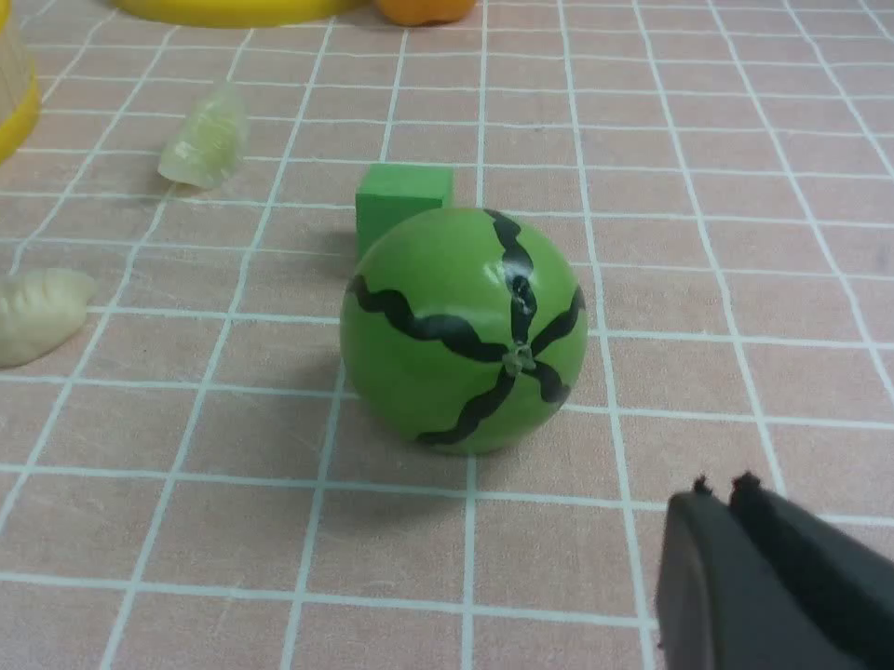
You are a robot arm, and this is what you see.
Operator: Before I do anything, I need to know how wide the watermelon ball is. Tell me briefly.
Robot: About 7.4 cm.
Operator: gripper aperture needed for the pale green dumpling seen at x=206, y=147? Tell me briefly.
Robot: 3.5 cm, roughly.
Operator: Need depth of the watermelon ball from the camera. Tell me briefly.
Robot: The camera is 23.5 cm from the watermelon ball.
Operator: Does the pale green dumpling seen at x=206, y=147 or the green cube sit farther from the camera? Tell me briefly.
Robot: I'd go with the pale green dumpling.
